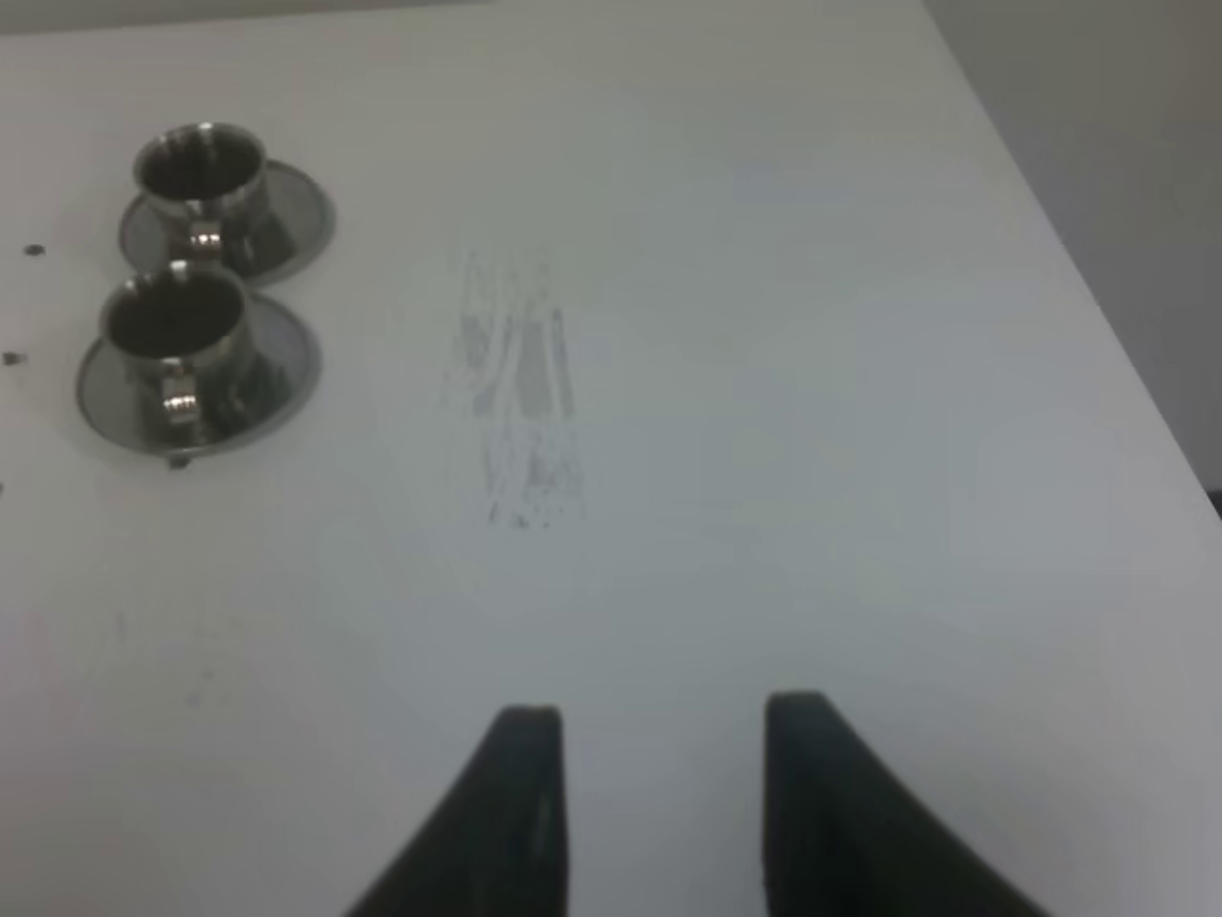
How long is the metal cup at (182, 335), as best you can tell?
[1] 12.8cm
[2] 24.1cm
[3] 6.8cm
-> 3
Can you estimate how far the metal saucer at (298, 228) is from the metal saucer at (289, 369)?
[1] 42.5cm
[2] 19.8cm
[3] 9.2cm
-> 3
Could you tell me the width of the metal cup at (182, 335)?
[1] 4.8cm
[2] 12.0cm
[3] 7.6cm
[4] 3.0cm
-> 1
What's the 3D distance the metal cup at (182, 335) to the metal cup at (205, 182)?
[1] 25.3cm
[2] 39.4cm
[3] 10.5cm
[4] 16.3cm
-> 3
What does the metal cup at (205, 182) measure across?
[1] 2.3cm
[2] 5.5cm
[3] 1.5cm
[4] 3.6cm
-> 2
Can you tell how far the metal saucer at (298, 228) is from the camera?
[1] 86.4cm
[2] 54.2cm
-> 2
